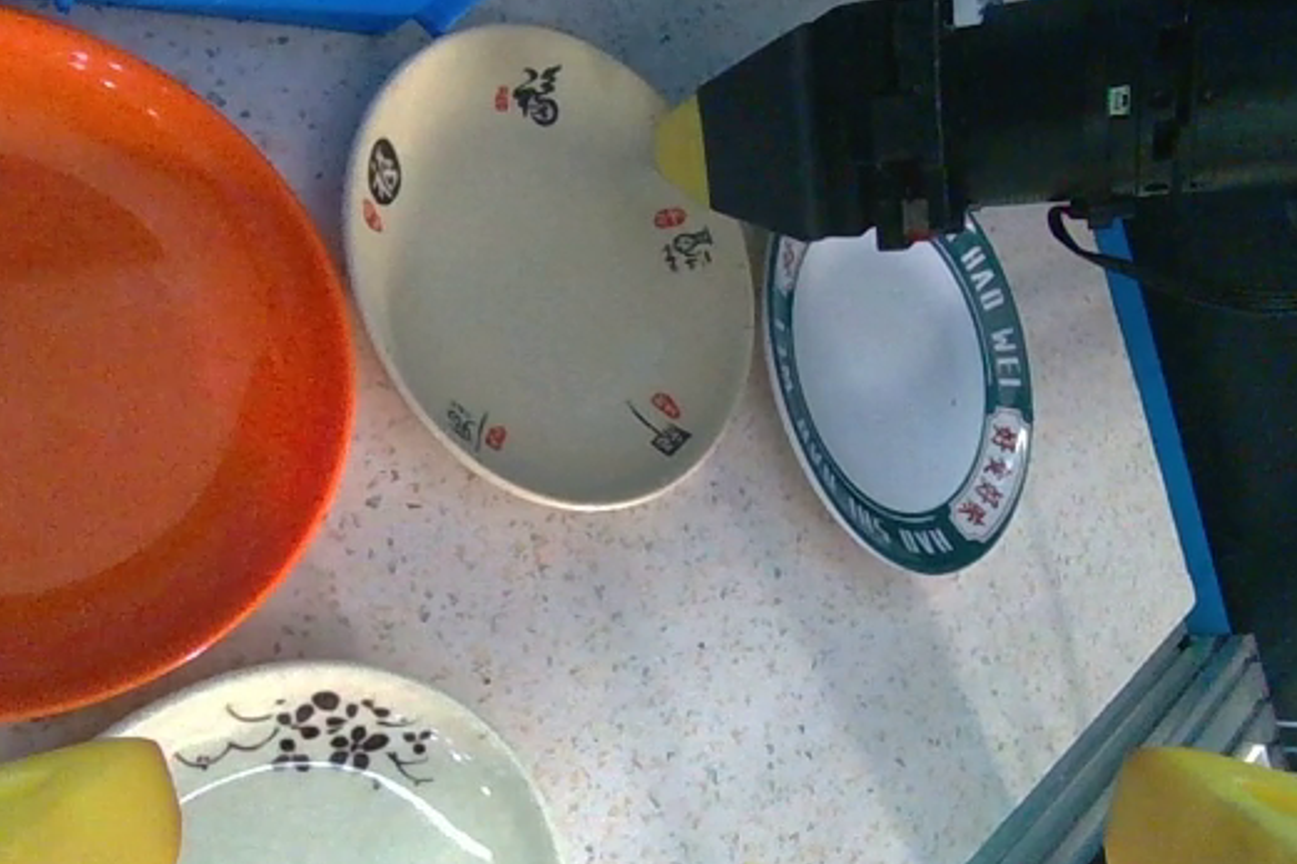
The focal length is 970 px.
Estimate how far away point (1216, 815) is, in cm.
7.7
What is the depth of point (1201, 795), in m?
0.08
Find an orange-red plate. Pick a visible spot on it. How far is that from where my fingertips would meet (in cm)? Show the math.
Where the fingertips would meet: pixel (637, 798), depth ≈ 9.3 cm
Orange-red plate: pixel (51, 344), depth ≈ 21.7 cm
Forward = object depth - fingertip depth = 21.7 - 9.3 = 12.4 cm
Right of the fingertips ≈ -13.1 cm
Down from the fingertips ≈ -5.6 cm
Total distance = sqrt(forward^2 + right^2 + down^2) = sqrt(12.4^2 + (-13.1)^2 + (-5.6)^2) = 18.9 cm
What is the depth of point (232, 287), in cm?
24.0
